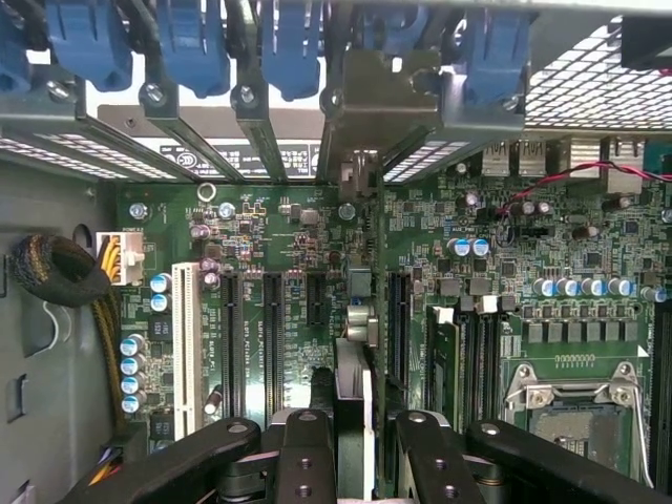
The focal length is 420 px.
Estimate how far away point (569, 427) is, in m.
0.215
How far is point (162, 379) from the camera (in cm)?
20.1
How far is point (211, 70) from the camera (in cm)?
8.2
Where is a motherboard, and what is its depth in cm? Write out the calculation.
Position in the image: (568, 294)
Endpoints: (122, 302), (652, 330)
Apparent span = sqrt((652 - 122)^2 + (330 - 302)^2) = 531 px
Physical span ≈ 27.3 cm
Depth = focal length * physical span / apparent span = 420 * 27.3 / 531 = 21.6 cm
